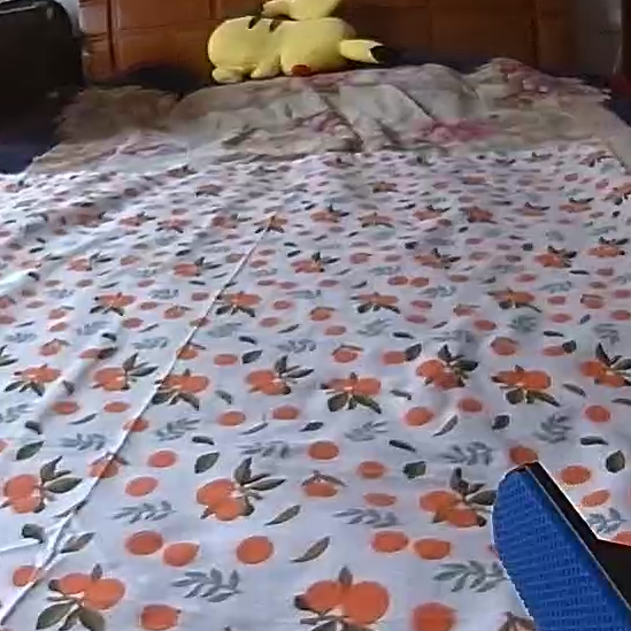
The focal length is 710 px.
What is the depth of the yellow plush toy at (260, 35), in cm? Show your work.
Real size ≈ 37.6 cm
Edges: (208, 44), (344, 21)
Size in the image = √((344 - 208)² + (44 - 21)²) = 138 px
Depth = focal length · real size / size in the image = 710 · 37.6 / 138 = 193.4 cm
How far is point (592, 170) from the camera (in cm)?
93.4
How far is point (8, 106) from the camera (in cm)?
167.7
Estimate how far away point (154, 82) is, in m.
1.908
